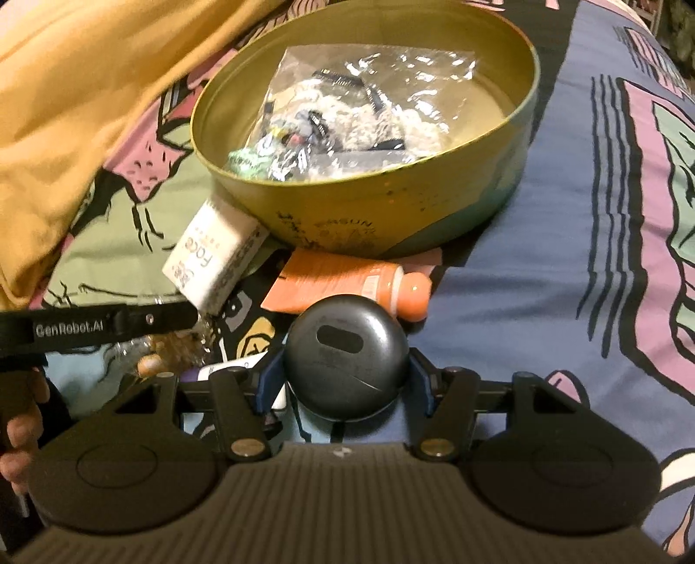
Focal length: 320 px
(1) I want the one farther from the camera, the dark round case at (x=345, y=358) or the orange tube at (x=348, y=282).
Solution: The more distant is the orange tube.
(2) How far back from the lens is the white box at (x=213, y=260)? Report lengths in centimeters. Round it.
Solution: Roughly 21 centimeters.
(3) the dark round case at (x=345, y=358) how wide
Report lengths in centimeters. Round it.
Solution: Something like 5 centimeters.
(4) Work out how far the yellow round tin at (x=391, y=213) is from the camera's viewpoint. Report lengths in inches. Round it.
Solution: That's 7 inches.
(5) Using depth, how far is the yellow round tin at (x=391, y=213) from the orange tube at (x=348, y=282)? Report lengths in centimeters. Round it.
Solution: approx 5 centimeters
